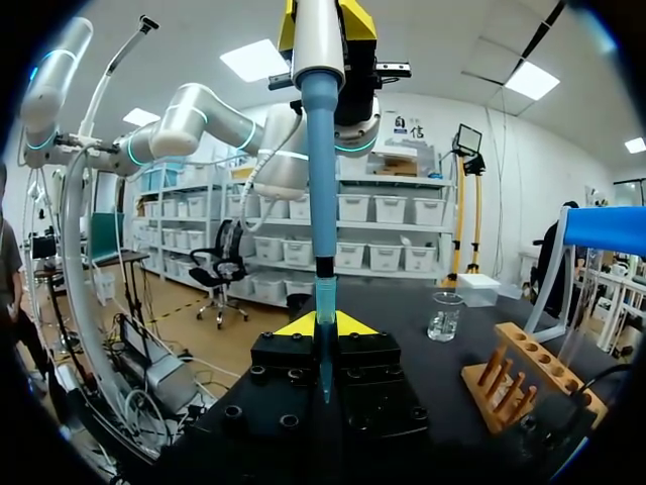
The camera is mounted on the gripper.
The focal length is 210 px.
distance from camera to pixel (434, 73) (centimeters)? -> About 158 centimetres
From this vantage point, how far off is pixel (424, 126) (centimeters)? -> About 210 centimetres
Report the depth value at pixel (277, 309). (Unit: centimeters) -> About 213 centimetres
how far between pixel (234, 244) and pixel (434, 73)
(Unit: centimeters) -> About 271 centimetres
